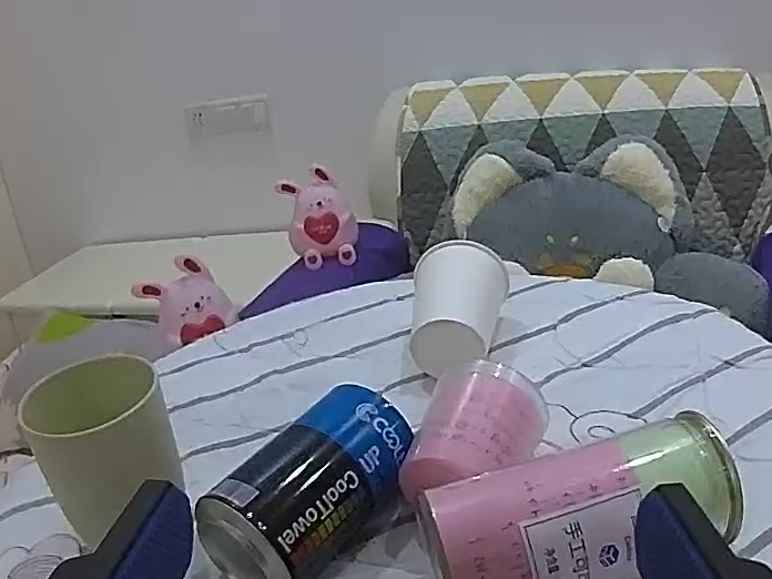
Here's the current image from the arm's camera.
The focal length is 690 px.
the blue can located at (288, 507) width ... 6.0 cm
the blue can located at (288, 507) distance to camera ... 29.7 cm
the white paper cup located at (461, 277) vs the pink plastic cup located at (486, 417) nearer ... the pink plastic cup
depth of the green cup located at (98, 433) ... 28.8 cm
